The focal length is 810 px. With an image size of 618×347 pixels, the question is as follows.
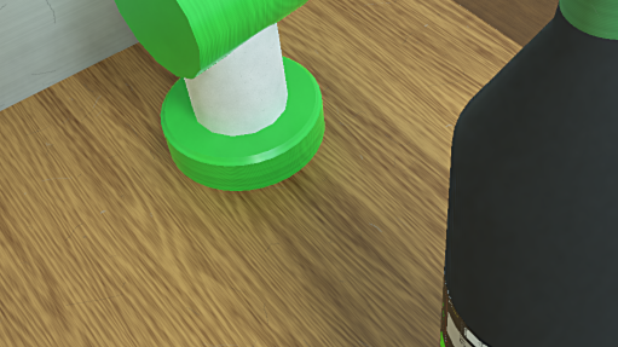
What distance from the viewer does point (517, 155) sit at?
0.253m

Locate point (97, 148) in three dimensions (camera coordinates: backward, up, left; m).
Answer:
(-0.627, 0.019, 0.160)

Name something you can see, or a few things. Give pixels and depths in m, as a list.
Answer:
- bottle [567, 208]: 0.248 m

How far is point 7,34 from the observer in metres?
0.627

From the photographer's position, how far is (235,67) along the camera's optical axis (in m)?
0.526

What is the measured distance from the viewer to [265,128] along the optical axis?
575mm

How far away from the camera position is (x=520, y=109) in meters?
0.250

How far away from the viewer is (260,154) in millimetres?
560

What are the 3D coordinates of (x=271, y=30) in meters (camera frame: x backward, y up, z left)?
(-0.530, 0.093, 0.024)

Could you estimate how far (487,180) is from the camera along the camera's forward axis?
10.37 inches

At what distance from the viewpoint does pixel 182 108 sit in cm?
59.6
